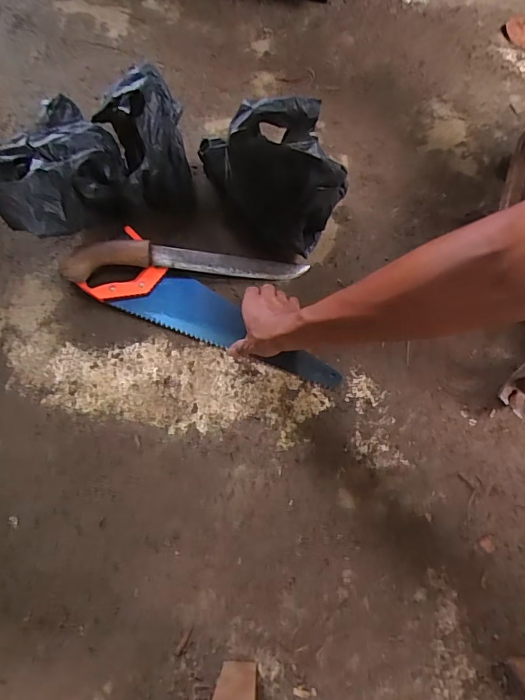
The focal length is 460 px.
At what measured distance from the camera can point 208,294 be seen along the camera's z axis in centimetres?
68.4

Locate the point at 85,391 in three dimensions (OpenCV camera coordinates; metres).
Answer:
(-0.249, 0.058, 0.645)

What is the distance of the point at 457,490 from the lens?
0.591 m

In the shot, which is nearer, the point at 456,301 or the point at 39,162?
the point at 456,301

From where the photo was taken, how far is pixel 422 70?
0.805 m

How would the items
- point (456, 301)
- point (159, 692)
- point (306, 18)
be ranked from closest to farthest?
point (456, 301)
point (159, 692)
point (306, 18)

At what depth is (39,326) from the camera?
2.232 ft

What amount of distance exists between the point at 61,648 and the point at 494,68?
44.15 inches

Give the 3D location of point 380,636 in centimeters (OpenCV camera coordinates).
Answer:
(13.8, 33.4, 53.5)

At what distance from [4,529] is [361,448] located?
473 mm

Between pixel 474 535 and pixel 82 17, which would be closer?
pixel 474 535

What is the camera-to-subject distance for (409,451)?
61.0 centimetres

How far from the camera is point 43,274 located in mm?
712

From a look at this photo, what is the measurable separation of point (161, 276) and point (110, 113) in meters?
0.239

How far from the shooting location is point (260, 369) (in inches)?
25.54

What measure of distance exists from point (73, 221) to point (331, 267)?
0.376 metres

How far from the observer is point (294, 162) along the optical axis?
0.531 metres

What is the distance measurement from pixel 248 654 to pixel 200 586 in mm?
93

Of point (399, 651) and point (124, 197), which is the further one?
point (124, 197)

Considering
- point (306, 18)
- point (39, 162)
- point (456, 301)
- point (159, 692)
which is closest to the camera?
point (456, 301)

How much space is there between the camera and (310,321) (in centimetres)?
47.1

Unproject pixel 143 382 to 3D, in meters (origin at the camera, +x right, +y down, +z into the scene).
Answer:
(-0.169, 0.046, 0.649)

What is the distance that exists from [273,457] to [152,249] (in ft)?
1.139
